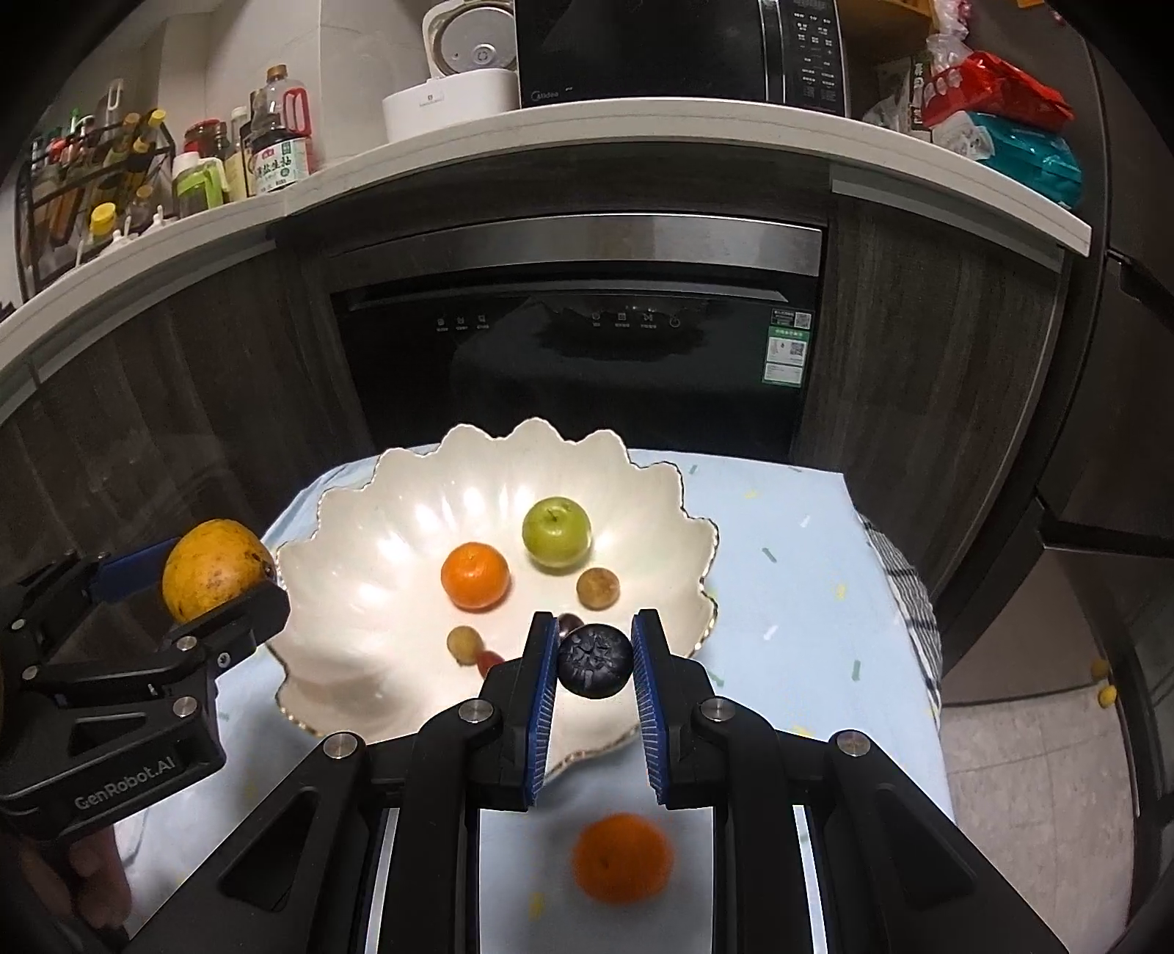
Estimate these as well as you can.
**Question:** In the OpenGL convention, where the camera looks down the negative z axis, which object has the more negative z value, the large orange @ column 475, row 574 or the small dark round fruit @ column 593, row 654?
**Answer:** the large orange

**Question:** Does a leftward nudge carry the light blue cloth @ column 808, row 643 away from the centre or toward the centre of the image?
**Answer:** toward the centre

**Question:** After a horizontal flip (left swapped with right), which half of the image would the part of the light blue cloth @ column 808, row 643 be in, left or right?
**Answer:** left

